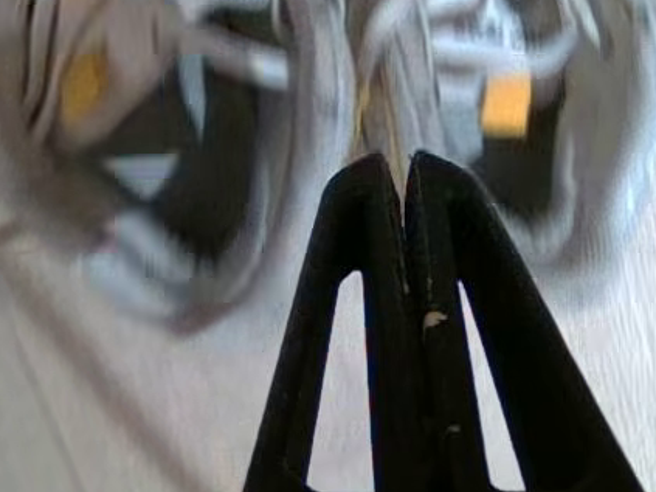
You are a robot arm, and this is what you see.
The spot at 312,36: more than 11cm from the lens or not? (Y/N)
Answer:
Y.
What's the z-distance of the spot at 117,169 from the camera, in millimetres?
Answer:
Its depth is about 263mm.
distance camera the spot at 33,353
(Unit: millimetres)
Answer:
Approximately 394mm.
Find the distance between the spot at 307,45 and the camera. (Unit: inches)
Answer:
10.1in or so.
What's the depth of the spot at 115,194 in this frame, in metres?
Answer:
About 0.266m.
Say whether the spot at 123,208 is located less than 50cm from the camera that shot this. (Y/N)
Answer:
Y.
